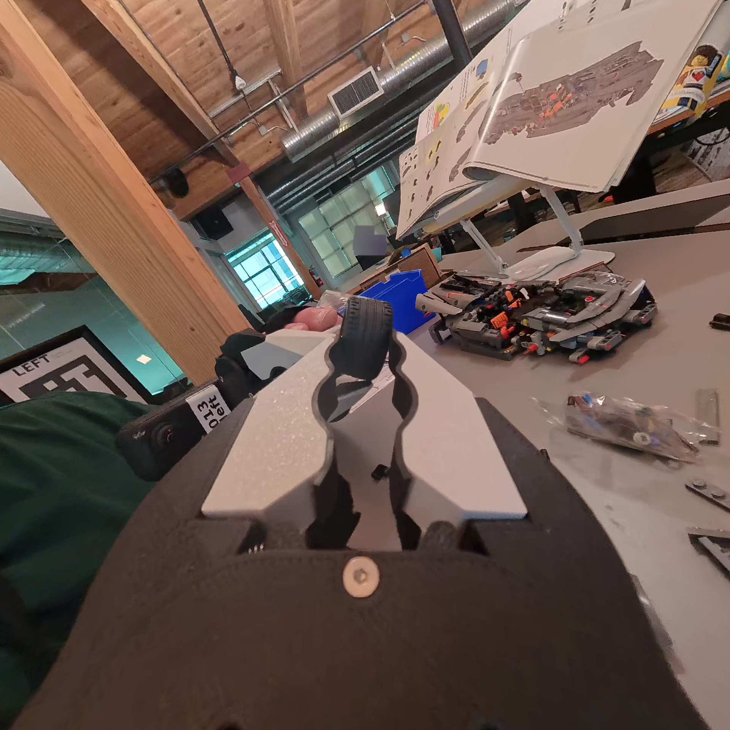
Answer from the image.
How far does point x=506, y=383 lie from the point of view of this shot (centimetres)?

33.1 cm

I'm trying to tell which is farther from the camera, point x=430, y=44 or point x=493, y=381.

Point x=430, y=44

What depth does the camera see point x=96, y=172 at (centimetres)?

66.5 cm

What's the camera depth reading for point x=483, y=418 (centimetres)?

8.7 cm

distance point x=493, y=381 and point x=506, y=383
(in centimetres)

1.8 cm

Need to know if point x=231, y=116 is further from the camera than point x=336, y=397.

Yes

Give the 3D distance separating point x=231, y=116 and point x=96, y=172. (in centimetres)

486.4 cm

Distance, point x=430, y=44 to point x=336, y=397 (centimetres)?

597.7 cm

